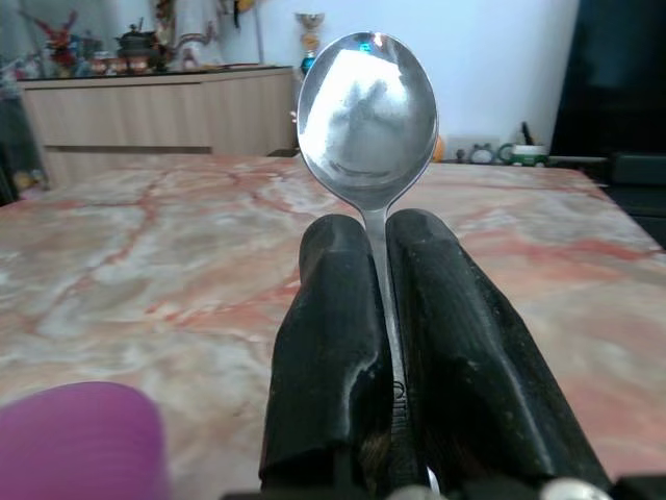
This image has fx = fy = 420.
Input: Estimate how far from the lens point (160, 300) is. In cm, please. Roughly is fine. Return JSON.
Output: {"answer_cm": 38}
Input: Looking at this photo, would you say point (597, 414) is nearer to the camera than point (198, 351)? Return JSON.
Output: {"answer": true}
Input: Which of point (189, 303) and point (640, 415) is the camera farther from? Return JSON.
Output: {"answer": "point (189, 303)"}
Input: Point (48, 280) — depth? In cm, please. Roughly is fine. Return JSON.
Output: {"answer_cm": 43}
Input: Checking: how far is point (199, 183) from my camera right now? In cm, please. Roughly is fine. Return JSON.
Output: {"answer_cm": 75}
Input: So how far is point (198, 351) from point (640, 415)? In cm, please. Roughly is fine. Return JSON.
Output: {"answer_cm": 29}
